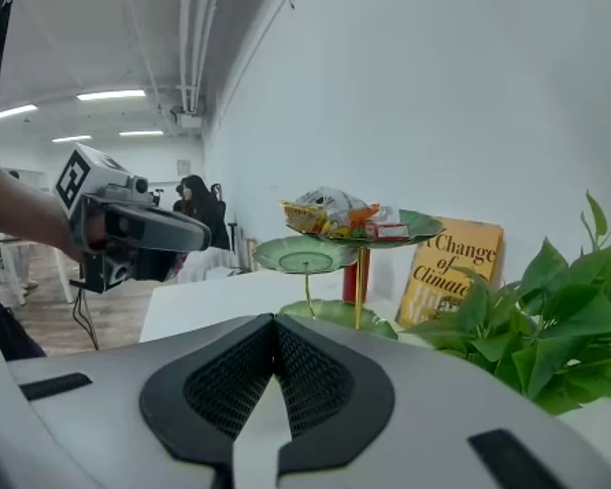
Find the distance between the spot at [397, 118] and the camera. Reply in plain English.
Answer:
The depth of the spot at [397, 118] is 0.45 meters.
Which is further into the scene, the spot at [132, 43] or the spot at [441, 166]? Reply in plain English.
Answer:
From the camera's viewpoint, the farther of the spot at [132, 43] and the spot at [441, 166] is the spot at [132, 43].
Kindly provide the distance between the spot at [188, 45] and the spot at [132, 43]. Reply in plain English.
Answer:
From the spot at [188, 45] to the spot at [132, 43] it is 1.26 meters.
